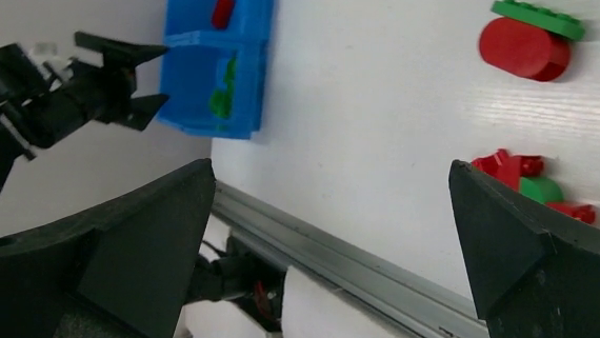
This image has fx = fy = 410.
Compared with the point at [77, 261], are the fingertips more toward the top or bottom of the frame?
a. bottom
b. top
b
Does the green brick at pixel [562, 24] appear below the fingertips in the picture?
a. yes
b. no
b
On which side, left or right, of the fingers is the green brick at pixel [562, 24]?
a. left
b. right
b
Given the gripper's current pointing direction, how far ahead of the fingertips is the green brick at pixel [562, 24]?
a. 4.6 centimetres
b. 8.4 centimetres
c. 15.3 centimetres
c
